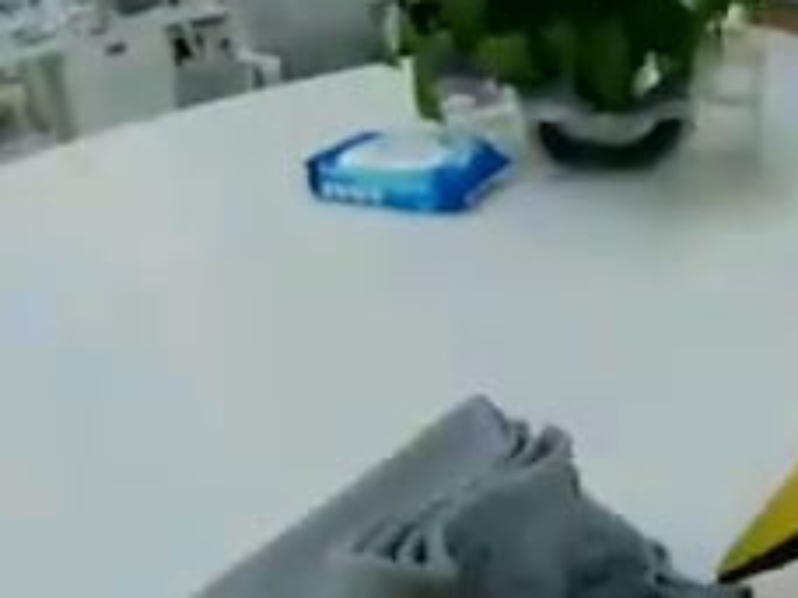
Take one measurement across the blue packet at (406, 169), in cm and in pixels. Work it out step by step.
Real size ≈ 18.9 cm
Endpoints: (306, 169), (505, 169)
Size in pixels = 505 − 306 = 199 px
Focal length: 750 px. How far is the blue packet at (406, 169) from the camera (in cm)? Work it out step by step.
Depth = focal length × real size / size in pixels = 750 × 18.9 / 199 = 71.2 cm
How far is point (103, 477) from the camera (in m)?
0.379
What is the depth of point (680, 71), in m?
0.654
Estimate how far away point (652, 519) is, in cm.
31.5
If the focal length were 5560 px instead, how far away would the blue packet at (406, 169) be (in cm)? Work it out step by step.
Depth = focal length × real size / size in pixels = 5560 × 18.9 / 199 = 528.1 cm
